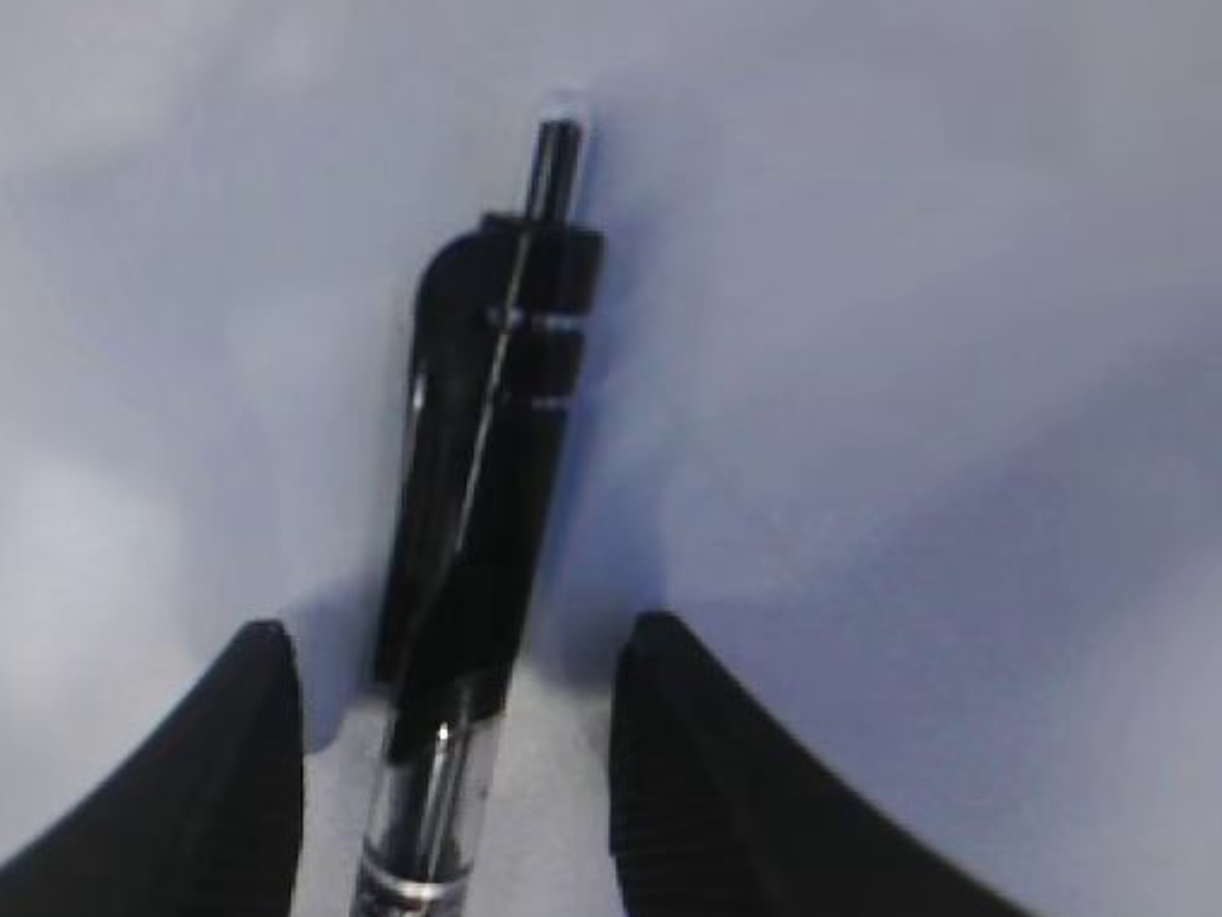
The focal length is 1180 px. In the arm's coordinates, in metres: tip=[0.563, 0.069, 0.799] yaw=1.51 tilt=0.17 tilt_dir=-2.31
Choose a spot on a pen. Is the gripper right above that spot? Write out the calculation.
Pen: pixel (479, 499)
Spot straight below the gripper: (448, 651)
Gap right in the picture ≈ 0.003 m
Gap up in the picture ≈ 0.018 m
Picture right, in the arm's axes = (cos(yaw), sin(yaw)) = (cos(1.51), sin(1.51)) = (0.061, 0.998)
Picture up, in the arm's axes = (-sin(yaw), cos(yaw)) = (-0.998, 0.061)
Move = gap right * picture right + gap up * picture up = 0.003 * (0.061, 0.998) + 0.018 * (-0.998, 0.061) = (-0.018, 0.004) m
Goal = tip + move = (0.563, 0.069) + (-0.018, 0.004) = (0.545, 0.073) m
Distance to move = sqrt((-0.018)^2 + 0.004^2) = 0.018 m
Lined up (within 0.02 m)? 0.018 < 0.02, so yes
